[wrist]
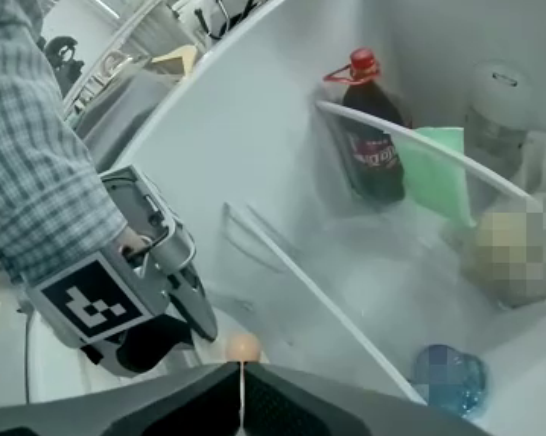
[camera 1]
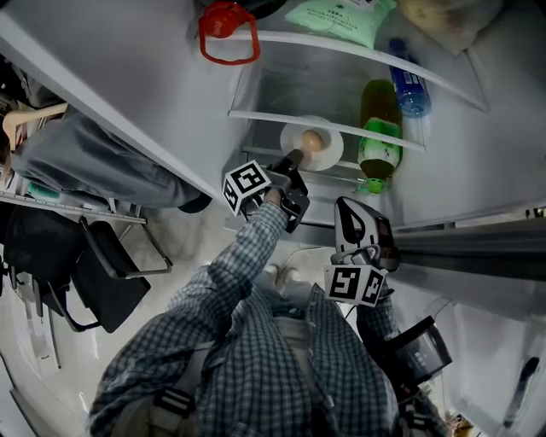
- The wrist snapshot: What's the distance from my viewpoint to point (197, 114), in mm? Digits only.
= 246
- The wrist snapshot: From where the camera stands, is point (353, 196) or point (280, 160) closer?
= point (280, 160)
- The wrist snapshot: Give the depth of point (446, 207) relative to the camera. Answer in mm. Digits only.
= 287
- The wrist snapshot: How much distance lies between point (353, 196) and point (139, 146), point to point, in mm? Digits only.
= 440
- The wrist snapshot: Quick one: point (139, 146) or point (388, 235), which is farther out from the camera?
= point (388, 235)
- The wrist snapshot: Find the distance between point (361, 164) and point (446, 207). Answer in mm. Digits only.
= 159
